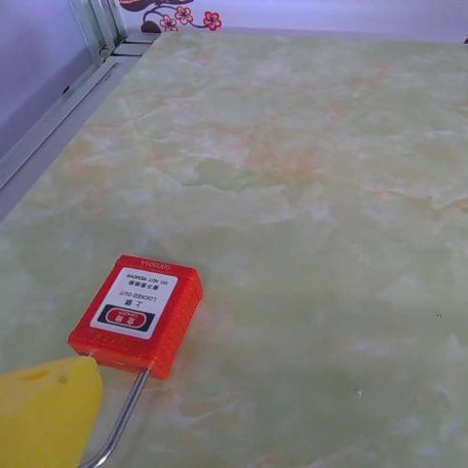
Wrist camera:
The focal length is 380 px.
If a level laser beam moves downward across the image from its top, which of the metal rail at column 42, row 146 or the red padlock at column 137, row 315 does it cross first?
the metal rail
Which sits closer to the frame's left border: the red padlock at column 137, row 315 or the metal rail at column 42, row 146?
the metal rail
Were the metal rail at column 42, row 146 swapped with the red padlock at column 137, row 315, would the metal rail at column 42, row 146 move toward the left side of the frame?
no
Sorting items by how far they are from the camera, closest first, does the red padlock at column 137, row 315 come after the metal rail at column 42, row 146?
no
